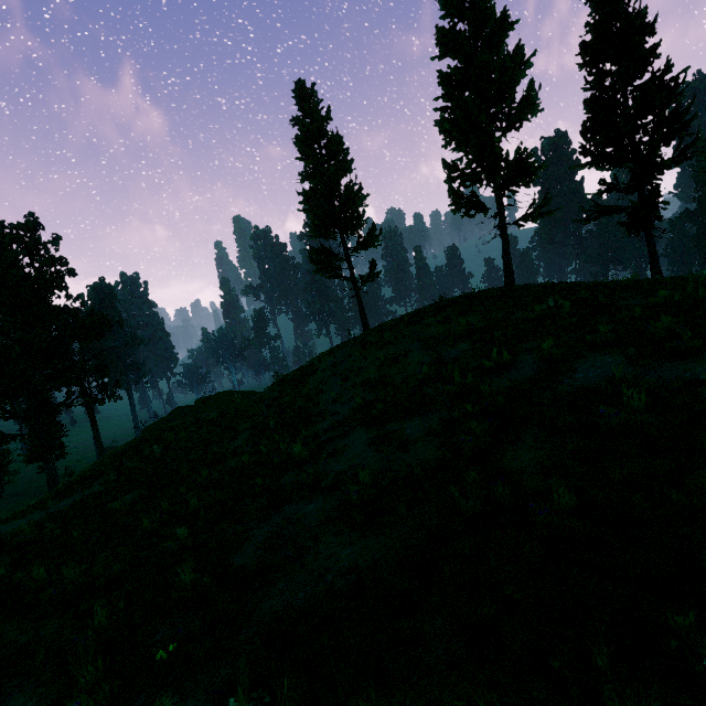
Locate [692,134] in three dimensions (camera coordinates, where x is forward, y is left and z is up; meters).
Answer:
(17.70, -17.01, 10.98)

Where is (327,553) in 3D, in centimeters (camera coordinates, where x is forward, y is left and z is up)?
(419, 31, -238)

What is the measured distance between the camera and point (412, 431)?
7.09 m

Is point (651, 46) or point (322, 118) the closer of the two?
point (651, 46)

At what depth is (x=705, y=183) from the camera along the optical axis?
74.4 metres

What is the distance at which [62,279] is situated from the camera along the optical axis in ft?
124

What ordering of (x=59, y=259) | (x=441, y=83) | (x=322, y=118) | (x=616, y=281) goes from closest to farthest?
(x=616, y=281)
(x=441, y=83)
(x=322, y=118)
(x=59, y=259)

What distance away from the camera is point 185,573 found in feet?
14.6

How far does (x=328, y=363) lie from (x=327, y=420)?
7.34 meters

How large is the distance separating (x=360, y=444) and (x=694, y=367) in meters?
5.88

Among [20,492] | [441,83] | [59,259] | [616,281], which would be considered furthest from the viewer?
[20,492]

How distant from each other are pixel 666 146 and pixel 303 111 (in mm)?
20476

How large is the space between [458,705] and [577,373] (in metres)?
6.09

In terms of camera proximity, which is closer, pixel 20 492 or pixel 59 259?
pixel 59 259

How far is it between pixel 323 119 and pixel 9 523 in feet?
80.2

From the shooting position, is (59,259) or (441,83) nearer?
(441,83)

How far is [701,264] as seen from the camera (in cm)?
7431

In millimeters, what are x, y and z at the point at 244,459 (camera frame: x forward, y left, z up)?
(11945, 3677, -3602)

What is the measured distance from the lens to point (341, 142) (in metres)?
21.7

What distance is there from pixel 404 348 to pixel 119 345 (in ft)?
271

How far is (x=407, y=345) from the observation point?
14992mm

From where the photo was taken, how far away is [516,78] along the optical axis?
587 inches

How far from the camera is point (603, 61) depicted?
18828 millimetres
